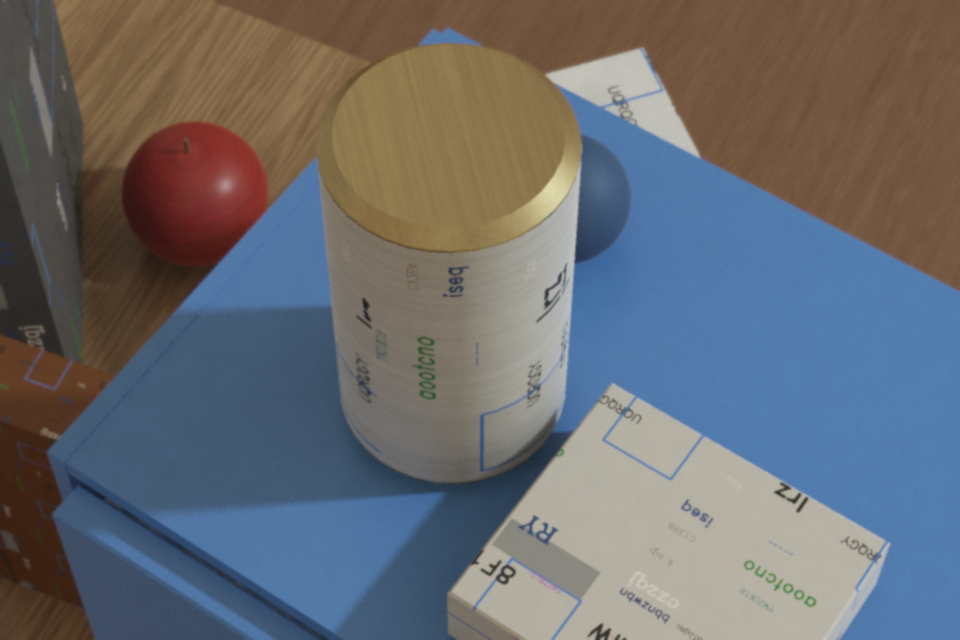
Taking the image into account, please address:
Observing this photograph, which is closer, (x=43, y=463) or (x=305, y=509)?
(x=305, y=509)

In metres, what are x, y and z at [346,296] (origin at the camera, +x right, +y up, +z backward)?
(-0.035, 0.006, -0.550)

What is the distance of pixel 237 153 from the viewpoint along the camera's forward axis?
1.116m

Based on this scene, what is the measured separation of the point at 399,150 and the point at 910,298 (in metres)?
0.198

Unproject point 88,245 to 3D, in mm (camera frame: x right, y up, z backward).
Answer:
(-215, 41, -1162)

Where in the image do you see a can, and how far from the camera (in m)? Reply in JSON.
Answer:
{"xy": [450, 257], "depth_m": 0.512}

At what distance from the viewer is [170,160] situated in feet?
3.626

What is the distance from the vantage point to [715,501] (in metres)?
0.576

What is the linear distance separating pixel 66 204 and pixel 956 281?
103.5 centimetres

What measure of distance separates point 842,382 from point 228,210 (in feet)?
1.771

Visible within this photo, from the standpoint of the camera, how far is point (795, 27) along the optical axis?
2.085 meters

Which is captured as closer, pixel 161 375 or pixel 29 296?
pixel 161 375

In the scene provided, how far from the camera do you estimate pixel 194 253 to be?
111.6 centimetres

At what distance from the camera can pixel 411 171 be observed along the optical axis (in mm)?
518

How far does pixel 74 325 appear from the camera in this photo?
110.3 cm

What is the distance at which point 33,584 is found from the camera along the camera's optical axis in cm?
103.9

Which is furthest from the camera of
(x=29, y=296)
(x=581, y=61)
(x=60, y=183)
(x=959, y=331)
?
(x=581, y=61)

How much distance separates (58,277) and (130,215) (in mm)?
75
